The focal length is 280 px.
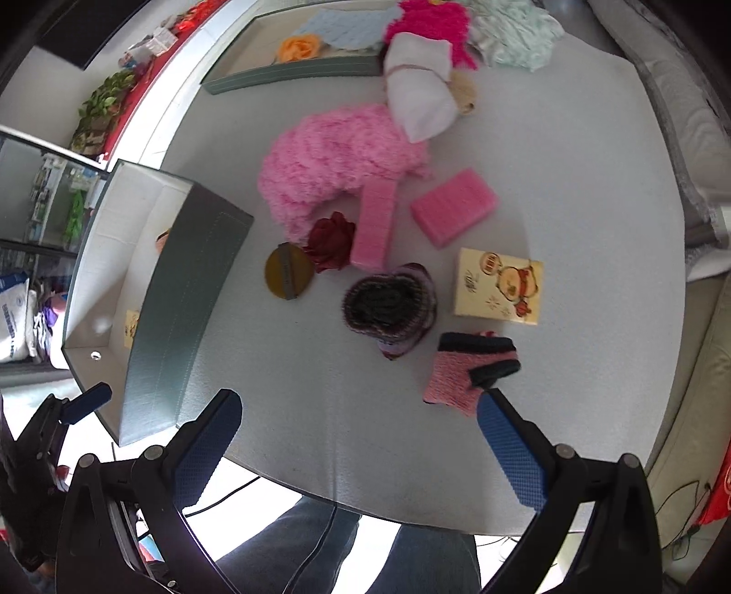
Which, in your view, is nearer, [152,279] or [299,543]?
[152,279]

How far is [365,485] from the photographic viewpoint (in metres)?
0.244

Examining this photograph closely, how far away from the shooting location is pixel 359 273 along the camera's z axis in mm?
252

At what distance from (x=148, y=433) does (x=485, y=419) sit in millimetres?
351

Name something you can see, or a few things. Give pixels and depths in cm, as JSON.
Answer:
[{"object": "ribbed woollen hat", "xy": [390, 304], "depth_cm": 18.0}, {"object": "white bench", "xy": [571, 192], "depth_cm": 20.8}, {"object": "knitted pink-and-black glove", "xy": [461, 372], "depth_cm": 18.7}]

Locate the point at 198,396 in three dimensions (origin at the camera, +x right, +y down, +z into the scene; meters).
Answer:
(-0.192, 0.101, 0.288)

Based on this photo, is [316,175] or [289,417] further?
[289,417]

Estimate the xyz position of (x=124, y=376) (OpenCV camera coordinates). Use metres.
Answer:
(-0.357, 0.098, 0.312)

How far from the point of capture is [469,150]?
232 millimetres

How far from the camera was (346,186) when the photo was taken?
20.8 centimetres

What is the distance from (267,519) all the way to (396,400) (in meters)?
1.120

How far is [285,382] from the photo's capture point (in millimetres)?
264

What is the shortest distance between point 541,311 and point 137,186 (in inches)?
20.23

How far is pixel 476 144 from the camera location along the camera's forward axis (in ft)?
0.757

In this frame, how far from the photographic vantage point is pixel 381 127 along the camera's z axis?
0.194 meters

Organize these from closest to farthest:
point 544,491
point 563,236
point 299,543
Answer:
point 544,491 < point 563,236 < point 299,543

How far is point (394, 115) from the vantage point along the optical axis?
176 mm

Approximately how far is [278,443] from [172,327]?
16.1 cm
